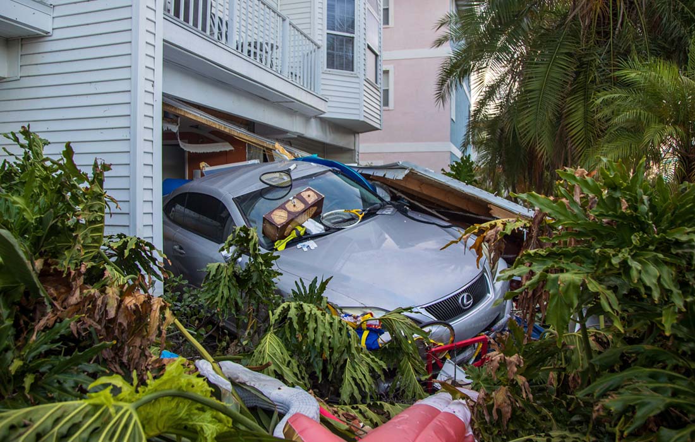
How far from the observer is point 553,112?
8.01 meters

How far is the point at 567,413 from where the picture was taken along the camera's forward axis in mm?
2246

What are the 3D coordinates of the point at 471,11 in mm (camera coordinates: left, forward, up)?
(-2182, 8812, 3700)

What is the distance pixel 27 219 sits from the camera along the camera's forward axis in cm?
220

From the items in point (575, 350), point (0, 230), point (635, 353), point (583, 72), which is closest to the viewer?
point (0, 230)

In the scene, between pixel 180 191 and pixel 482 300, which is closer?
pixel 482 300

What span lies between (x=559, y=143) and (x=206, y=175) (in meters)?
5.89

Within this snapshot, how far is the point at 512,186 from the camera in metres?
10.8

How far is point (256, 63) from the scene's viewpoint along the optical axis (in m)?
7.48

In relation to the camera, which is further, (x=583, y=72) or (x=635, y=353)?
(x=583, y=72)

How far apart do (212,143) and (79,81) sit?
3.22m

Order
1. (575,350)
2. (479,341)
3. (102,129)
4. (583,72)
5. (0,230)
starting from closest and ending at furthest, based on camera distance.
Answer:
(0,230) < (575,350) < (479,341) < (102,129) < (583,72)

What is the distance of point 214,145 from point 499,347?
6609mm

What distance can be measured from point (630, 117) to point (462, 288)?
3.76 meters

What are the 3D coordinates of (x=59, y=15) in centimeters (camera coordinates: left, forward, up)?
(304, 525, 216)

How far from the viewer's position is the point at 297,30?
9141 millimetres

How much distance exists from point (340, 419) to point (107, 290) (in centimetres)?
124

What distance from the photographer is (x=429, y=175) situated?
5.88 m

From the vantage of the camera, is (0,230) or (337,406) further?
(337,406)

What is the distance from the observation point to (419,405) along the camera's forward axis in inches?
94.8

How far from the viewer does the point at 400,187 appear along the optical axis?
20.4ft

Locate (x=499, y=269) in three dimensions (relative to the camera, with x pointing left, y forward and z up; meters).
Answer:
(-1.45, 4.77, -0.46)

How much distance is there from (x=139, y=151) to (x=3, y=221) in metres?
2.97
